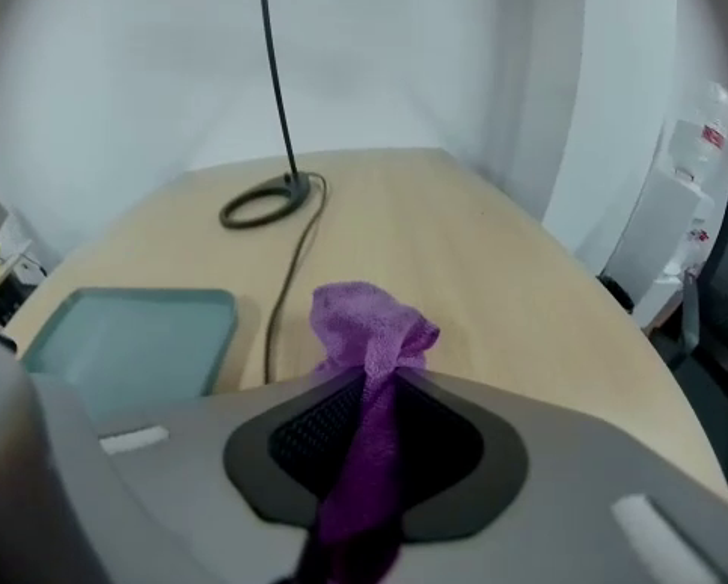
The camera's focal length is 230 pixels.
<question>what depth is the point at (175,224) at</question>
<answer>35.0 centimeters</answer>
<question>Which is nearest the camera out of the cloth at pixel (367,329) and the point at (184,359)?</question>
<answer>the cloth at pixel (367,329)</answer>
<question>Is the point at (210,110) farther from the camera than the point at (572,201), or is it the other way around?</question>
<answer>the point at (210,110)</answer>
